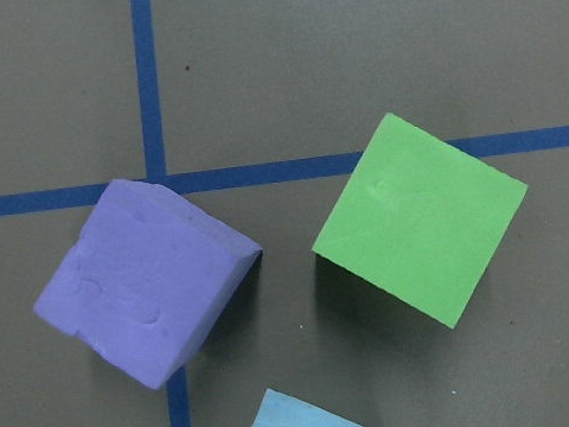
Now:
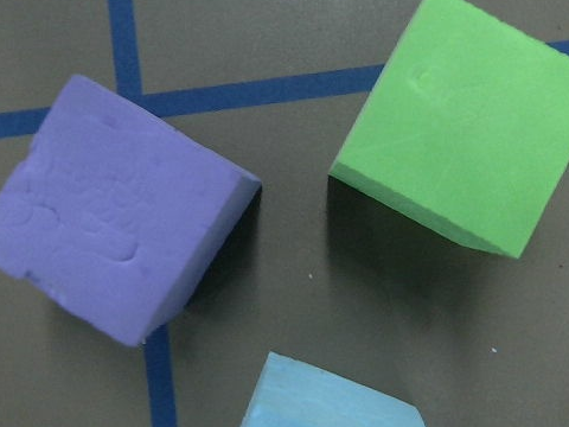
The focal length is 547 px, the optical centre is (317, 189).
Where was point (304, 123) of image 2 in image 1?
[297, 200]
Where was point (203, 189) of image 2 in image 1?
[209, 269]
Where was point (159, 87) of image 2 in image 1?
[179, 168]
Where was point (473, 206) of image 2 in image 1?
[417, 287]
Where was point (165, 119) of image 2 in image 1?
[184, 195]
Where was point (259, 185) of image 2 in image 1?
[258, 253]
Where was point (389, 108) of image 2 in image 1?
[352, 209]
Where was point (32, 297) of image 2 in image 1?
[77, 338]
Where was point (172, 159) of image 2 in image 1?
[186, 246]
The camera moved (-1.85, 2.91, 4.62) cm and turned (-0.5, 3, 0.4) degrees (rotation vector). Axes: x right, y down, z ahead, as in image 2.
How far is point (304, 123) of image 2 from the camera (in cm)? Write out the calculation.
In image 1: (297, 200)
Lens distortion: small
Corrected for the turn = (297, 200) rotated by (0.5, -3, -0.4) degrees = (268, 195)
Parallax in y = 195 - 123 = 72 px
Pixels from centre = 195 - 189 = 6 px
Depth = (focal length * move down - pixels from centre * move ahead) / parallax = (547 * 2.91 - 6 * 4.62) / 72 = (1591.77 - 27.72) / 72 = 1564.05 / 72 = 21.7 cm
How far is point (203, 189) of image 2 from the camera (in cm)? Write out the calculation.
In image 1: (209, 269)
Lens distortion: small
Corrected for the turn = (209, 269) rotated by (0.5, -3, -0.4) degrees = (180, 266)
Parallax in y = 266 - 189 = 77 px
Pixels from centre = 266 - 189 = 77 px
Depth = (focal length * move down - pixels from centre * move ahead) / parallax = (547 * 2.91 - 77 * 4.62) / 77 = (1591.77 - 355.74) / 77 = 1236.03 / 77 = 16.1 cm
